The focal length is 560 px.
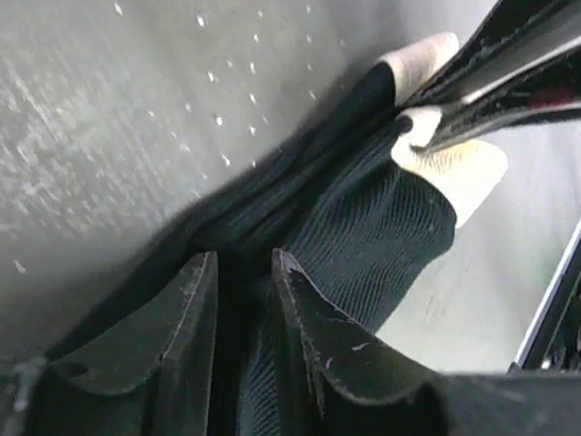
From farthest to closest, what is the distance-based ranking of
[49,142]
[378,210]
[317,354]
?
[378,210] → [49,142] → [317,354]

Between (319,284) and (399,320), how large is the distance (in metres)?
0.088

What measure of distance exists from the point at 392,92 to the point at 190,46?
0.266ft

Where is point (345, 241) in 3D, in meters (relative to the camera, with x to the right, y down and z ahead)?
(0.016, 0.007, 0.173)

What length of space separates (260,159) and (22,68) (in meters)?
0.076

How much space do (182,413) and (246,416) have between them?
0.287ft

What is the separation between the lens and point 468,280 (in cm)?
29.2

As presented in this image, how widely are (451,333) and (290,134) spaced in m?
0.155

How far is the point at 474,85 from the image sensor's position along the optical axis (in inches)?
6.92

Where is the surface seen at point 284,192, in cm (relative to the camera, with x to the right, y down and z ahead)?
(-0.2, -0.8, 16.8)

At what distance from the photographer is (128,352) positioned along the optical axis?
0.267ft

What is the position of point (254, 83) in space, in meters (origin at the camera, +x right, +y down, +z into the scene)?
(-0.011, -0.040, 0.164)

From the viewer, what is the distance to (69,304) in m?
0.127

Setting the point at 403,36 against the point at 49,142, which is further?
the point at 403,36

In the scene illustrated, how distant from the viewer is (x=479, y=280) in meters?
0.303

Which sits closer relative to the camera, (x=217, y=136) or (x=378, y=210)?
(x=217, y=136)

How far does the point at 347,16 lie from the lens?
0.636 ft

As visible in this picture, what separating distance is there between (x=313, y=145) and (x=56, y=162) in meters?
0.083

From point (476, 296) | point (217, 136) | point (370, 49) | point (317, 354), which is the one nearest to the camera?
point (317, 354)

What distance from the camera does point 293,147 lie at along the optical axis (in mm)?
177

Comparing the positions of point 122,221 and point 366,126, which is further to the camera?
point 366,126

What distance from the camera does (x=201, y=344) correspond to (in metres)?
0.104

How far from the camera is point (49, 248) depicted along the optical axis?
0.122 metres
